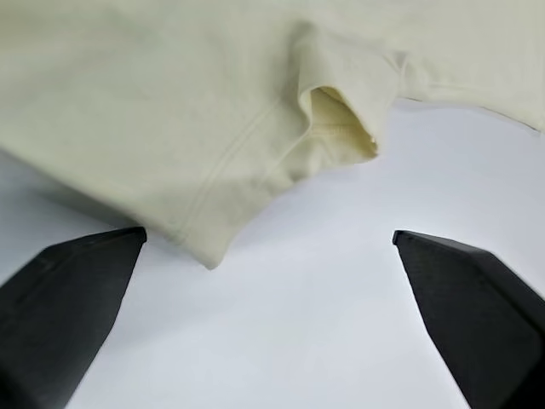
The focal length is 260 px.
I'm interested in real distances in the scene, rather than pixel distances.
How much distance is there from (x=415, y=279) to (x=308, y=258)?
0.062 m

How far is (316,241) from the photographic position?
0.146 m

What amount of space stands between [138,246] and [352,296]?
0.380 feet

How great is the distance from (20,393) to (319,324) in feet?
0.401

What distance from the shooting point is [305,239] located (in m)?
0.143

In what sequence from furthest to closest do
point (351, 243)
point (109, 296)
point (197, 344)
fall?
point (351, 243) → point (197, 344) → point (109, 296)

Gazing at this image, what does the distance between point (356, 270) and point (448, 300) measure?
0.081 m

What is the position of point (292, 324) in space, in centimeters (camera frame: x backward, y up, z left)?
(-13.6, -5.5, -1.1)

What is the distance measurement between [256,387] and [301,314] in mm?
40

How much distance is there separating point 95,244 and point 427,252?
0.099 m

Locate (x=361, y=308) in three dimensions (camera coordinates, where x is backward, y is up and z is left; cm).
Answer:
(-15.1, -5.2, -5.2)

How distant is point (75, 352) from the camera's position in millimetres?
64

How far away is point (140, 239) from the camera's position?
0.092 m

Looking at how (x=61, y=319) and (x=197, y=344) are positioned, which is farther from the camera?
(x=197, y=344)

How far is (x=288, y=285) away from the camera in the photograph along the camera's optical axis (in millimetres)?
137

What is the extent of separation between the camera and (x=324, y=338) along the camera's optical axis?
142 millimetres

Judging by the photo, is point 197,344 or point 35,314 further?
point 197,344

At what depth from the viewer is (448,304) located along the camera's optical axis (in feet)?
0.234

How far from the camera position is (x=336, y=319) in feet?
0.477

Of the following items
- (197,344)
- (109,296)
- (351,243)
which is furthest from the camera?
(351,243)

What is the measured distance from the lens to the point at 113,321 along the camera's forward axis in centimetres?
8.2

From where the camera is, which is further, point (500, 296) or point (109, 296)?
point (109, 296)

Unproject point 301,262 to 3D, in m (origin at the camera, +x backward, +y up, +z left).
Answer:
(-0.141, -0.024, -0.017)
